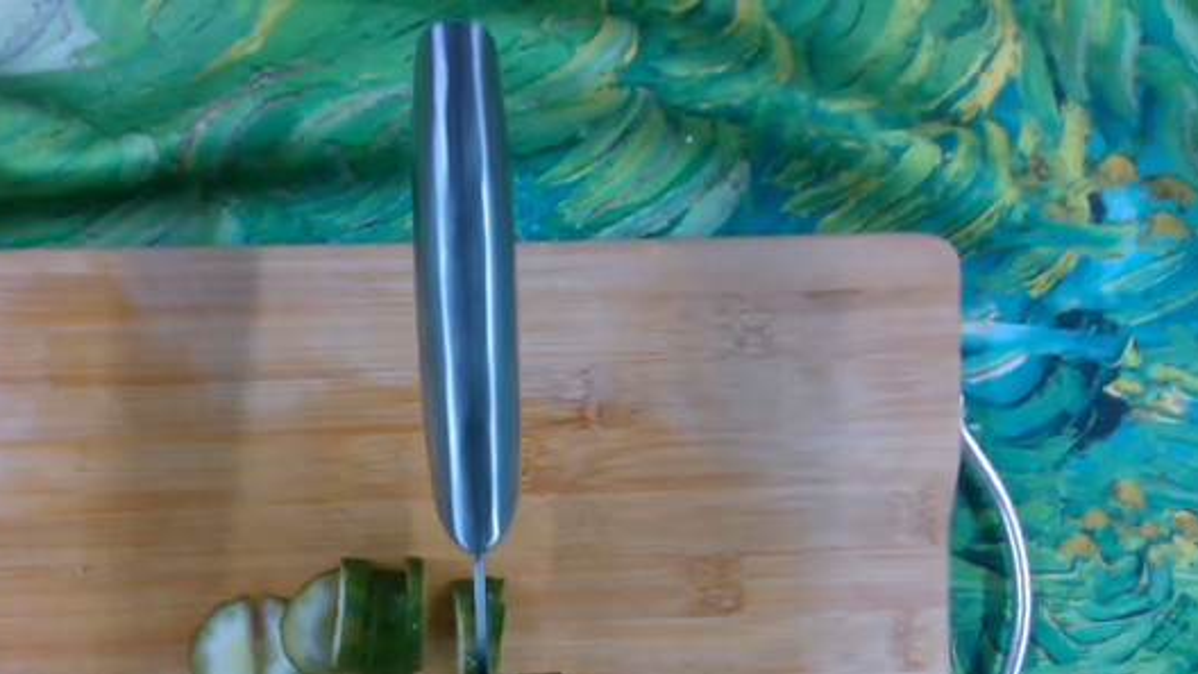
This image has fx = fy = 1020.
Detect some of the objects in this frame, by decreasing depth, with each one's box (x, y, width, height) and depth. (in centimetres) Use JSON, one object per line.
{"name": "green cucumber slice", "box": [406, 558, 21, 114], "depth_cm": 30.8}
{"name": "green cucumber slice", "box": [334, 558, 38, 114], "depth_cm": 30.2}

